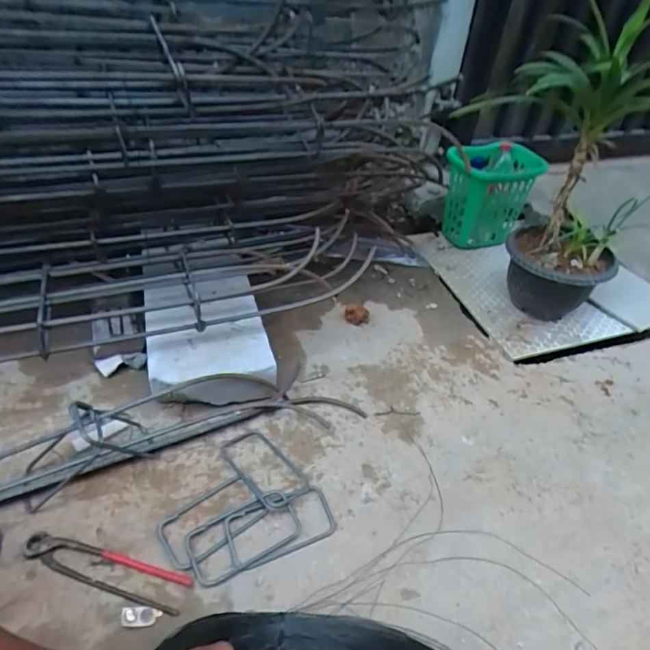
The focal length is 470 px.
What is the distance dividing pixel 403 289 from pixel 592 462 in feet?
1.661

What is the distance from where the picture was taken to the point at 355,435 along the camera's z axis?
0.765 m

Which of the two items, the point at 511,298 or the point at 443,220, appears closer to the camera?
the point at 511,298

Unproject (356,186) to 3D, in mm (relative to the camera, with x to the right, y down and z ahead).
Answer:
(66, -290, 972)

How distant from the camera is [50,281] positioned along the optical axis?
2.352ft

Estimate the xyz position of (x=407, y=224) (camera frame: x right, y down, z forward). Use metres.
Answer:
(0.222, -0.271, 1.251)

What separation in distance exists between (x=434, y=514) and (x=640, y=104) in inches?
30.60

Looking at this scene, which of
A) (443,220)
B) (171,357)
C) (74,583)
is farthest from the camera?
(443,220)

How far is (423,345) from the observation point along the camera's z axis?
3.087 feet

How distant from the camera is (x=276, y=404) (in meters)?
0.785

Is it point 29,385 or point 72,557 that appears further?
point 29,385

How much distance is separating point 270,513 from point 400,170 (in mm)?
690

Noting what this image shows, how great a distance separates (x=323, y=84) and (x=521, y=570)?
0.766m

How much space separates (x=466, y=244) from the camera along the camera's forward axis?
118.5 centimetres

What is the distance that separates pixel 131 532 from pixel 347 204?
2.242ft

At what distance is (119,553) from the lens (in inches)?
23.28

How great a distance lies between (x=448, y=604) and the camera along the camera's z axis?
58.4 centimetres

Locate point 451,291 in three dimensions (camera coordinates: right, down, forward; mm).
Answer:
(292, -78, 1072)

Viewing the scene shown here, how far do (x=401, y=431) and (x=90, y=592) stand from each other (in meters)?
0.486

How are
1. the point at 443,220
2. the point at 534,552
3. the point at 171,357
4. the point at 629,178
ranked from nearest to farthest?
the point at 534,552
the point at 171,357
the point at 443,220
the point at 629,178

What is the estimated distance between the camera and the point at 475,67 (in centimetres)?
111.2

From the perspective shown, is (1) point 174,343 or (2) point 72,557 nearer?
(2) point 72,557

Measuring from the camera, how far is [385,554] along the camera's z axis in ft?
2.028
